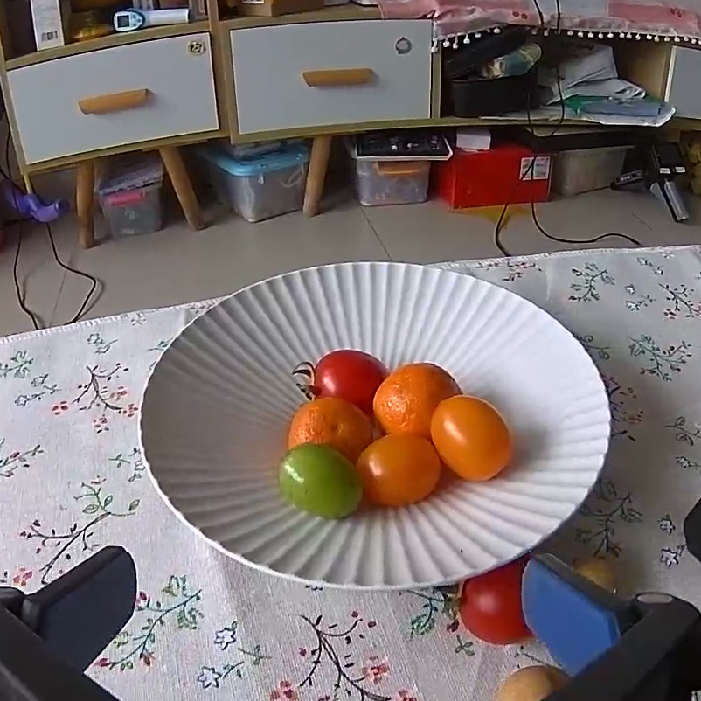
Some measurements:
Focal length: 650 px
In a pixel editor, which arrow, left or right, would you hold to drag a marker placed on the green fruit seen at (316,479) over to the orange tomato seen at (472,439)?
Right
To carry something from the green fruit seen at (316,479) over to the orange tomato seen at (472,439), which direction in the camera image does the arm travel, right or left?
Right
